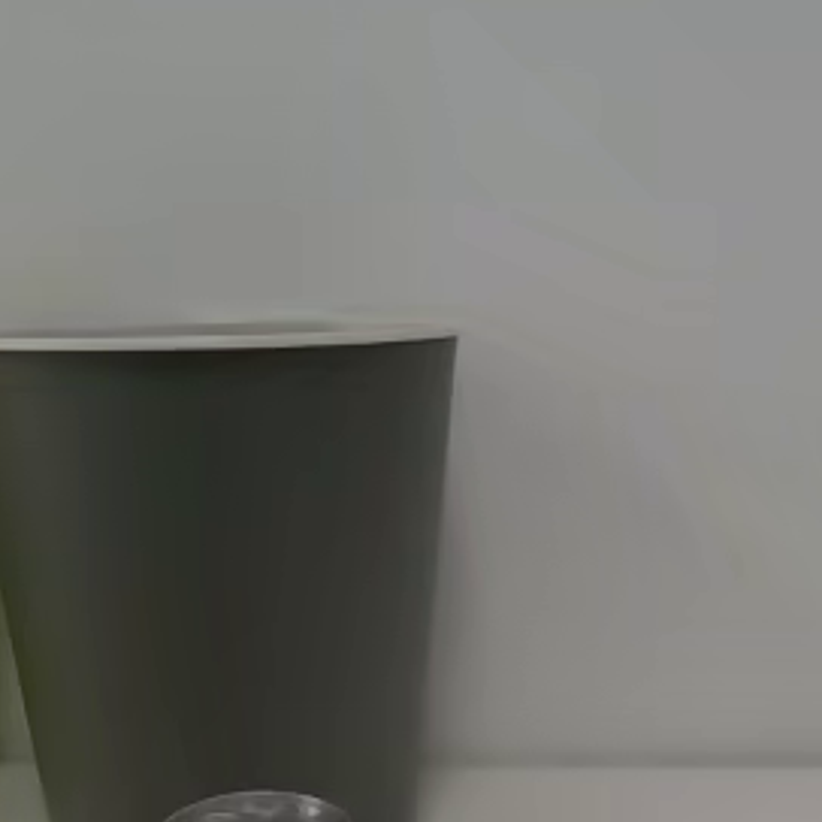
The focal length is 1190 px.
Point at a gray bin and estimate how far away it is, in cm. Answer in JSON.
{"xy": [182, 566], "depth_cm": 41.5}
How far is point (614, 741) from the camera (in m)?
0.630
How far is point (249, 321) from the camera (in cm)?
57.6
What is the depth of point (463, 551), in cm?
60.4
